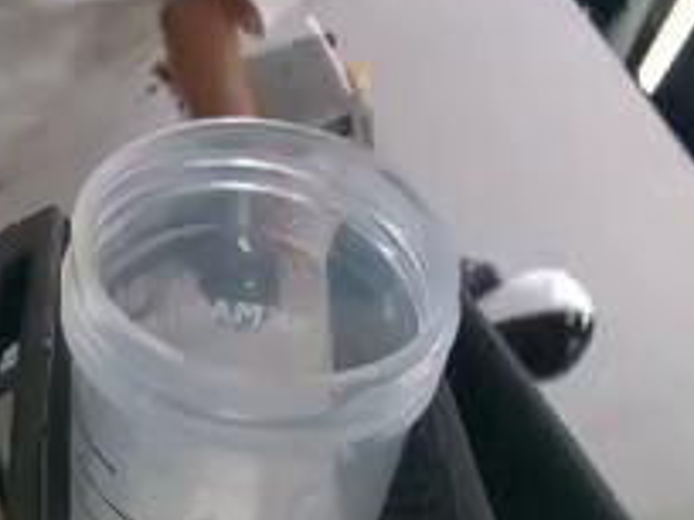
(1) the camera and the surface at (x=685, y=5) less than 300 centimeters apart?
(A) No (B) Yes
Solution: A
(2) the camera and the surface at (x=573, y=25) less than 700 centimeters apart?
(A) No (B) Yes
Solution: B
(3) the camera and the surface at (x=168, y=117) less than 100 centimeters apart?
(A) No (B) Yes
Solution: A
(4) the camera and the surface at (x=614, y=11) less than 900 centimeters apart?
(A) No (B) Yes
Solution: B
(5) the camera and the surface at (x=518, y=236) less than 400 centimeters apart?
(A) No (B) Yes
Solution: B
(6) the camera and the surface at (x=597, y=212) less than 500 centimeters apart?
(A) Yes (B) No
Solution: A
